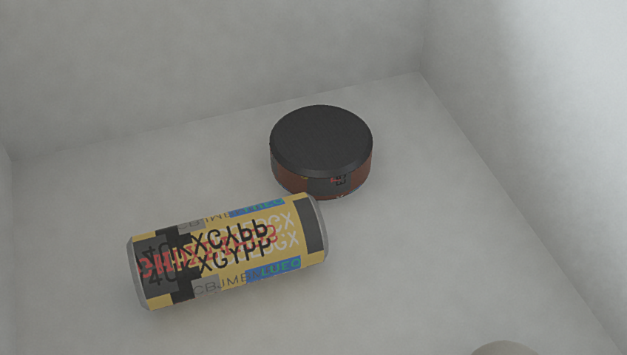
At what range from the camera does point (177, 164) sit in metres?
0.55

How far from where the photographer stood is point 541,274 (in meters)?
0.47

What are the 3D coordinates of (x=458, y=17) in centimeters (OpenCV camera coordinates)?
(12.0, -13.3, 52.9)

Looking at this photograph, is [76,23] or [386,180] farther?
[386,180]

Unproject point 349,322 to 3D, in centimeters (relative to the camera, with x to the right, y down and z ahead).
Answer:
(2.5, 10.1, 44.3)

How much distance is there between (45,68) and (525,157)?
1.235ft

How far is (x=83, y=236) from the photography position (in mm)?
493

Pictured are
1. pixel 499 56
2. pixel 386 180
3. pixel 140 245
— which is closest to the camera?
pixel 140 245

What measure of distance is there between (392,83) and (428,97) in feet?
0.12

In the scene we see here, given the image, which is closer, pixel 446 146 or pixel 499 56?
pixel 499 56

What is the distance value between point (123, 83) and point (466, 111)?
0.964 feet

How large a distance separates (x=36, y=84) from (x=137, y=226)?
0.14 metres

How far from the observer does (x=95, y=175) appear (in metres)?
0.54

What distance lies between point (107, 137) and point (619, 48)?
41.1cm

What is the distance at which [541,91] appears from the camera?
442 mm

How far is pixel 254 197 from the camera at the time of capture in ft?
1.70

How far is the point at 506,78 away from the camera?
0.48 m

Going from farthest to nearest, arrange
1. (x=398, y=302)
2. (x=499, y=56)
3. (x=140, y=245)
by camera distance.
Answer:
1. (x=499, y=56)
2. (x=398, y=302)
3. (x=140, y=245)

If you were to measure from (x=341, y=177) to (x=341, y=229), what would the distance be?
4.1cm

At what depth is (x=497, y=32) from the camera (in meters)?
0.48

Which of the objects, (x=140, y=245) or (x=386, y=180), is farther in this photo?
(x=386, y=180)

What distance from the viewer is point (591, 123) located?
1.313 ft

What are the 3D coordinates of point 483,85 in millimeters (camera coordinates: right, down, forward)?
(138, -75, 515)
